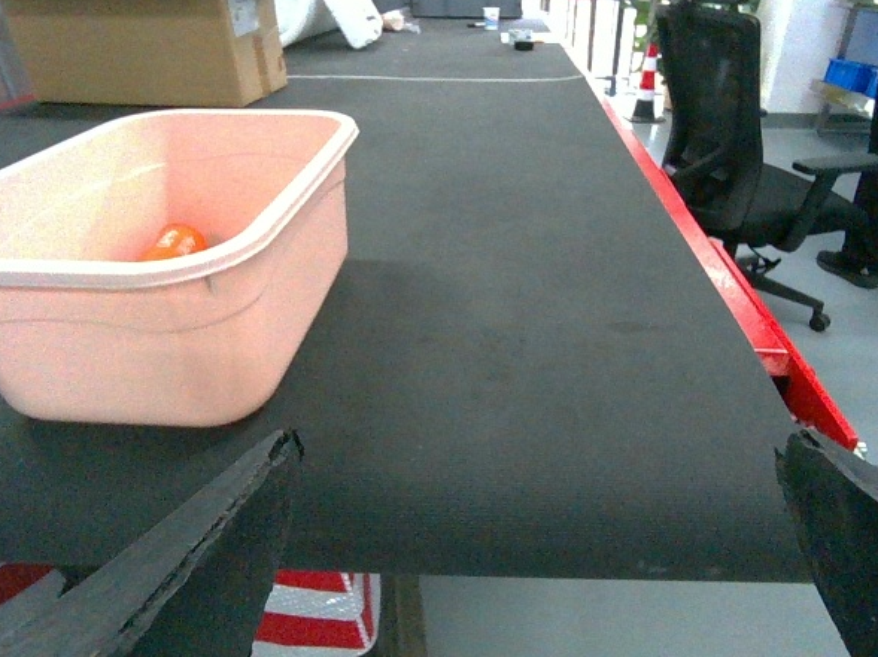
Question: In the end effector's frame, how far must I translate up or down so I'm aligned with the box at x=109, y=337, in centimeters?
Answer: 12 down

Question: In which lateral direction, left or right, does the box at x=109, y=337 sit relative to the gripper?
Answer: left

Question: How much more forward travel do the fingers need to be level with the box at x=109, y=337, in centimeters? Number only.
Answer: 21

